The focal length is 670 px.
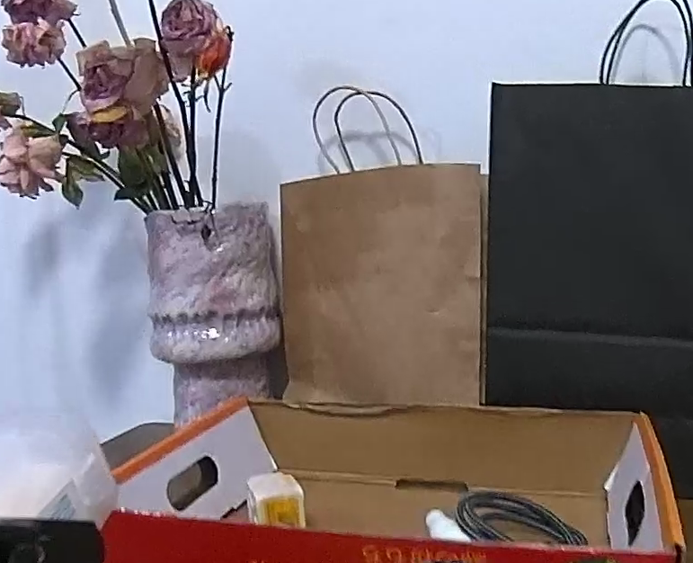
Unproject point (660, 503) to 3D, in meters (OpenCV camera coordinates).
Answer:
(0.166, 0.112, 0.311)

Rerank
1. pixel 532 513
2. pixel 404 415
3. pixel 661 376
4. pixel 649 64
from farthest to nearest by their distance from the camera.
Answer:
1. pixel 649 64
2. pixel 404 415
3. pixel 661 376
4. pixel 532 513

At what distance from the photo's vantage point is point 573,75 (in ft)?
1.927

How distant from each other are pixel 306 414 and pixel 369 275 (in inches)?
5.60

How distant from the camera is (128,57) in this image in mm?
532

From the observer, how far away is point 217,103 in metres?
0.705

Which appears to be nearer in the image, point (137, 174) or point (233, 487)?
point (233, 487)

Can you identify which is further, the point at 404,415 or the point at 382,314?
the point at 382,314

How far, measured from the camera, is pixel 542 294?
0.505m

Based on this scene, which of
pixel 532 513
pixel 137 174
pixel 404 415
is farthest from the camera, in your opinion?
pixel 137 174

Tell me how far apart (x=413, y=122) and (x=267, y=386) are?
0.302 meters

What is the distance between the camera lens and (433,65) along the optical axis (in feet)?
2.100

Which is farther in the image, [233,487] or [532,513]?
[233,487]

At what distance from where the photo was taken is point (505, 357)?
1.697 ft

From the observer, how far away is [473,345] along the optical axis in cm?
57.1

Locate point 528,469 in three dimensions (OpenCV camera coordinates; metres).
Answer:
(0.141, 0.143, 0.488)

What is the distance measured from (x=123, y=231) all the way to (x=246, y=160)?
0.198 metres

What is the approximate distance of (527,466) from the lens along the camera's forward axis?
0.488 metres

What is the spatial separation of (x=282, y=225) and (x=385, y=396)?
8.10 inches

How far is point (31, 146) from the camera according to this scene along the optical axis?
0.581 metres

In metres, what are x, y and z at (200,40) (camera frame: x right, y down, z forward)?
(-0.123, -0.203, 0.521)

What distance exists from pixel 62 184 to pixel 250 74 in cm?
23.3

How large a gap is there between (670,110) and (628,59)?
0.133m
